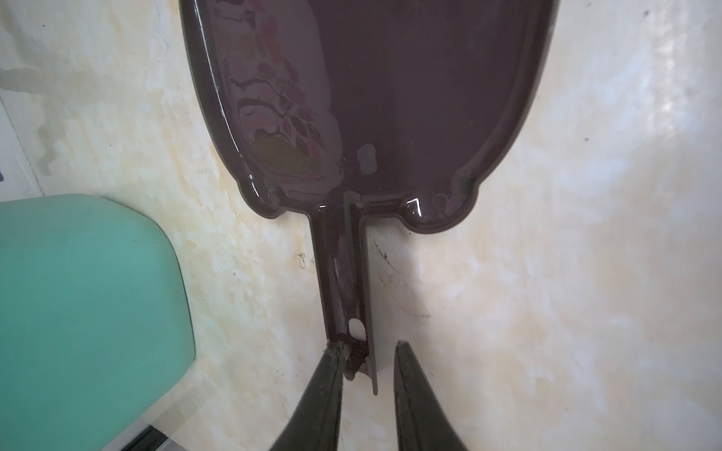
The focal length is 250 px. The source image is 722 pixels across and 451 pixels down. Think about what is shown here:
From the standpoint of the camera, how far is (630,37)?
7.6 centimetres

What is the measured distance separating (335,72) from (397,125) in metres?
0.037

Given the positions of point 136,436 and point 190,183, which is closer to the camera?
point 190,183

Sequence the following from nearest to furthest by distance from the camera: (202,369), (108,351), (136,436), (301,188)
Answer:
(301,188) → (108,351) → (202,369) → (136,436)

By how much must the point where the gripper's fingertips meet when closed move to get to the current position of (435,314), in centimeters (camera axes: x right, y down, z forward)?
(3.8, -0.4, 3.6)

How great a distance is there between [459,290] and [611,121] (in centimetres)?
8.2

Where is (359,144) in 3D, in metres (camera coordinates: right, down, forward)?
(-0.002, -0.032, 0.119)

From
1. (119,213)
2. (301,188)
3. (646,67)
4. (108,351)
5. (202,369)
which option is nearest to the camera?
(646,67)

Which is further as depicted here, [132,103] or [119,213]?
[119,213]

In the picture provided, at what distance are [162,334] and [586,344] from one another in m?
0.302

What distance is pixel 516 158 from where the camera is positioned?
3.82 inches

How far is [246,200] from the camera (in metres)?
0.162

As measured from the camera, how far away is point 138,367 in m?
0.210

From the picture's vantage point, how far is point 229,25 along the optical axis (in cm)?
13.1

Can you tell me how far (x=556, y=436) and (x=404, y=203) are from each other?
0.414ft

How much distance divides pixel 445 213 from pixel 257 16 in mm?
126

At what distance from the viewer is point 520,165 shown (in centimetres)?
9.7

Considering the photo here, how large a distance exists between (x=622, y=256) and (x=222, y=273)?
24.2cm

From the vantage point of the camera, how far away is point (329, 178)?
13.1 cm

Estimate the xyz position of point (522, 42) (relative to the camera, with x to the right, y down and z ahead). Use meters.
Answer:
(0.055, -0.056, 0.086)

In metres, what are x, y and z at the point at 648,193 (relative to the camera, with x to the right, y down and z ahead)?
(0.095, -0.007, 0.084)

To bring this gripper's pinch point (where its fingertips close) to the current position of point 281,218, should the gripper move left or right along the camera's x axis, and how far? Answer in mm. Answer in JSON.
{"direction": "left", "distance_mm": 52}

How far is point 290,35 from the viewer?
11.8cm

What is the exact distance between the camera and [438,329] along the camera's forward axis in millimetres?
132

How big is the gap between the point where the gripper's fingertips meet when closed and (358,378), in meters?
0.090

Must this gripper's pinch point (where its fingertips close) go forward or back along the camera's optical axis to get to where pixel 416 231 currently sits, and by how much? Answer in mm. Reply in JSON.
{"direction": "forward", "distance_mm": 26}

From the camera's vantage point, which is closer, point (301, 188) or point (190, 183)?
point (301, 188)
